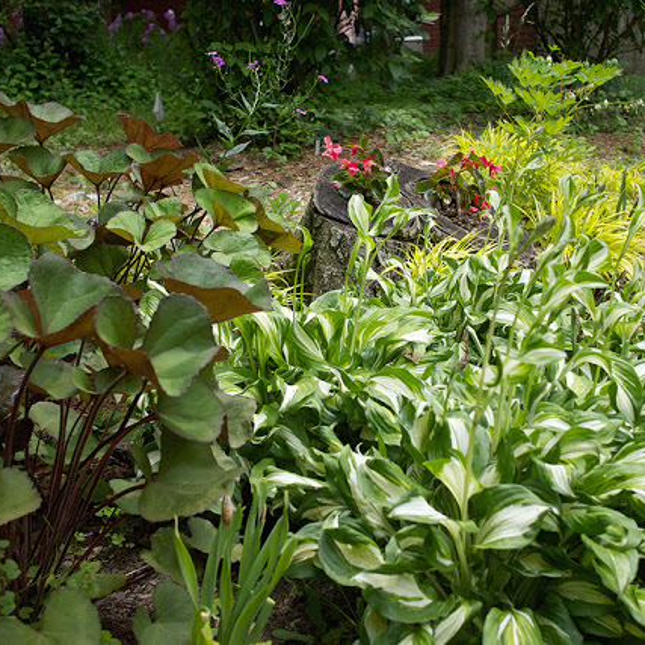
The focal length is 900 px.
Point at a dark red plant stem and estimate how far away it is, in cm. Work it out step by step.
Position in the image: (15, 410)
Edges: (5, 466), (40, 348)
Size in pixels = √((40 − 5)² + (466 − 348)²) = 123 px
True size ≈ 20.4 cm
Depth = focal length × true size / size in pixels = 900 × 20.4 / 123 = 149.3 cm
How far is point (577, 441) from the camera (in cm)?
161.6
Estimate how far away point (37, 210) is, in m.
1.613
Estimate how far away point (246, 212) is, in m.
1.872
